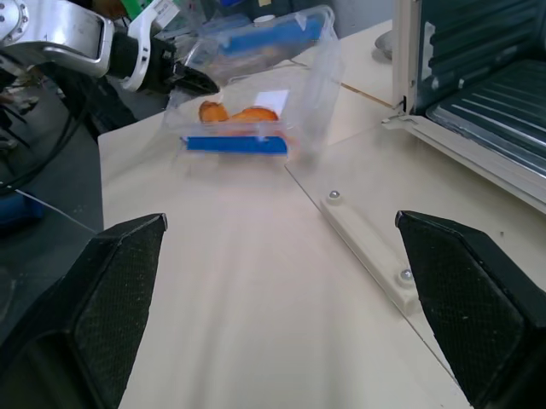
depth of pixel (270, 255)
No need to be exact.
Answer: Around 12 inches.
Is it pixel (264, 159) or the container near (255, 95) that's farther from the camera?
Answer: The container near (255, 95).
Which one is closer to the lens, pixel (515, 111) or pixel (230, 187), in this image?
Answer: Pixel (515, 111).
How far does the camera sit from pixel (497, 24)? No need to be exact.
Answer: Around 13 inches.
camera to pixel (389, 137) distance pls
No need to be exact.
Answer: Around 15 inches.
